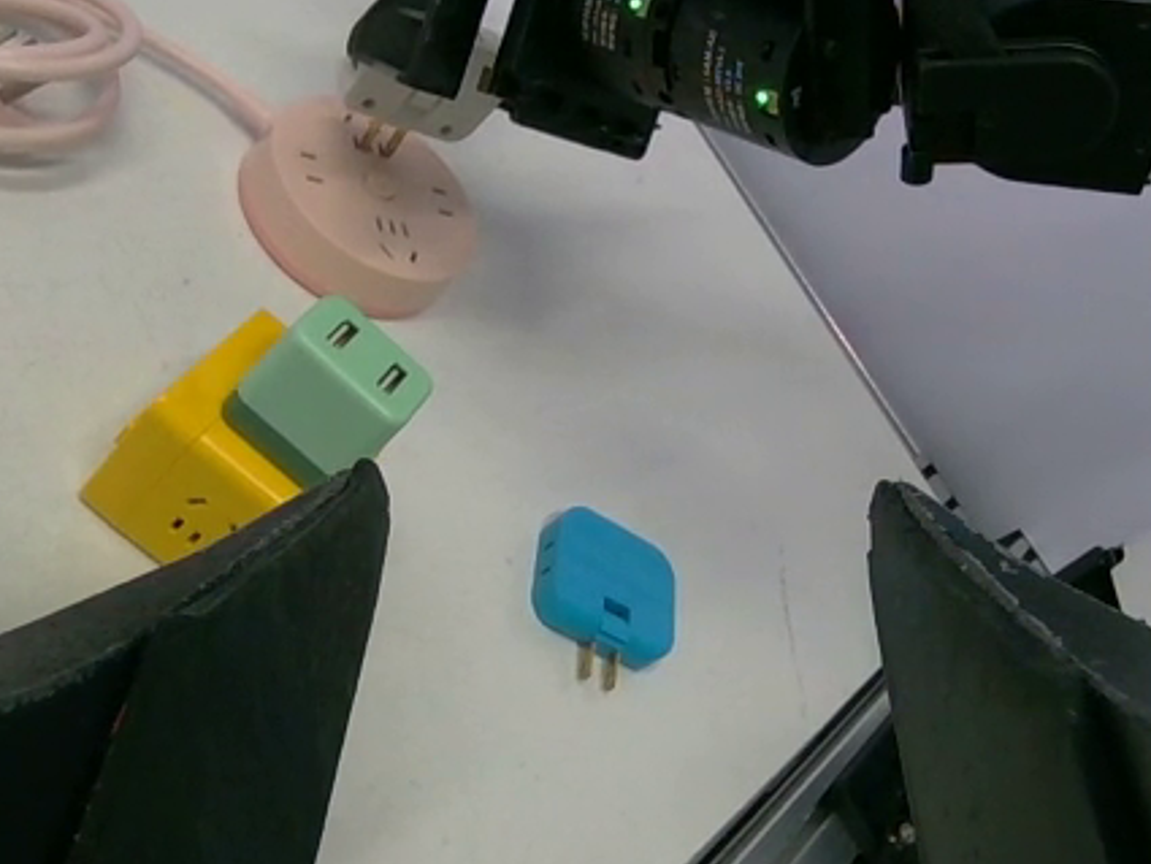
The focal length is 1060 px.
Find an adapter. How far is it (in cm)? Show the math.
Location: (602, 580)
Endpoints: (556, 516), (650, 661)
Apparent size = √((650 - 556)² + (661 - 516)²) = 173 px
Physical size ≈ 7.2 cm
Distance from the camera = focal length · physical size / apparent size = 1060 · 7.2 / 173 = 44.1 cm
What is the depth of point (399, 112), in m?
0.42
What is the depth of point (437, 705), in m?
0.37
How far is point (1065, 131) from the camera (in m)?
0.29
